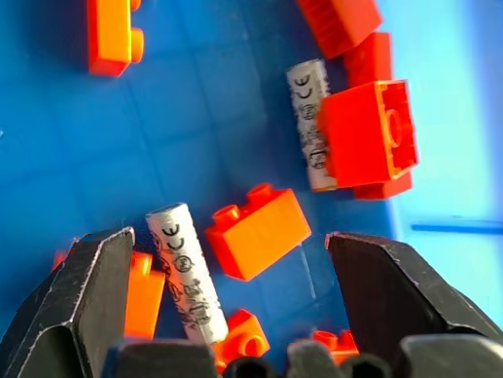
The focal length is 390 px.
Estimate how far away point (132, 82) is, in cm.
12.6
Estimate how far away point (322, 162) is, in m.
0.144
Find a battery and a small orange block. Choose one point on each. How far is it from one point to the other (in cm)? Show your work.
Battery: at (171, 226), depth: about 12.0 cm
Small orange block: at (246, 341), depth: about 13.7 cm
Offset in the image plane: about 4.8 cm
Depth offset = 13.7 - 12.0 = 1.7 cm
Straight-line distance = sqrt(offset in the image plane^2 + depth offset^2) = sqrt(4.8^2 + 1.7^2) = 5.1 cm
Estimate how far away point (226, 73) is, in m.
0.142
